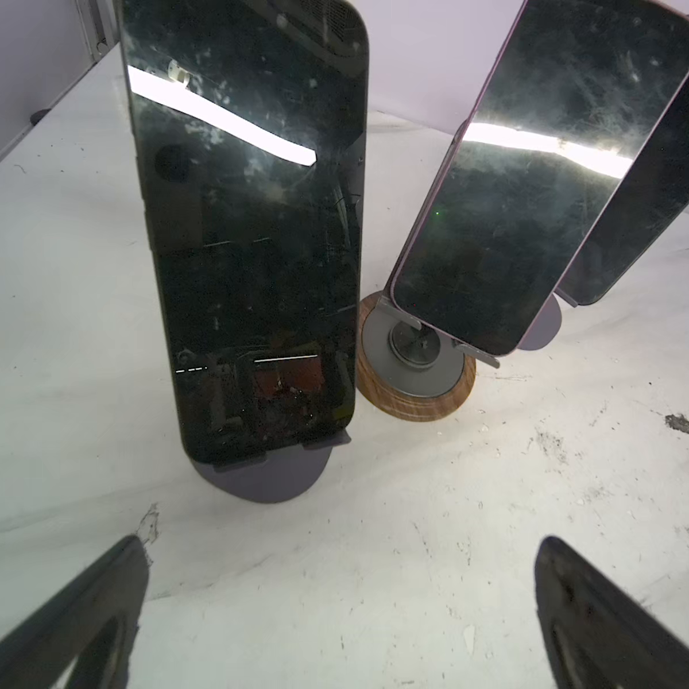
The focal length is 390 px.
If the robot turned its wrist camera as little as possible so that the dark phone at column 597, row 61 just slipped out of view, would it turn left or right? left
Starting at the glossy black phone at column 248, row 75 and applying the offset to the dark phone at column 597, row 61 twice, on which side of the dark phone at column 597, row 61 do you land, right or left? right
